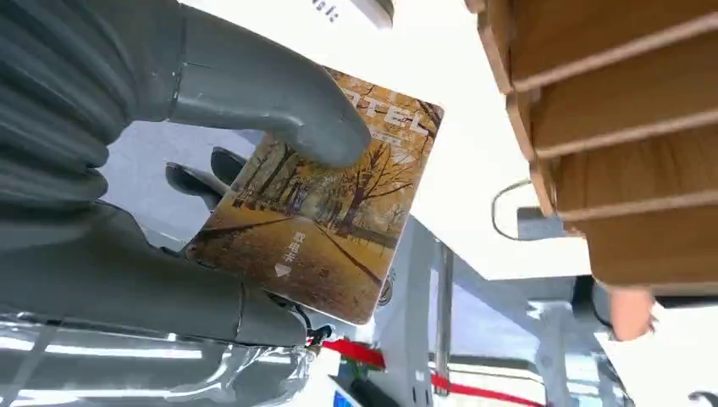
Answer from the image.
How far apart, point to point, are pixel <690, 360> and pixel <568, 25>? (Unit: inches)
39.2 inches

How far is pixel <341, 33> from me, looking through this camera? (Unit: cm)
18.2 centimetres

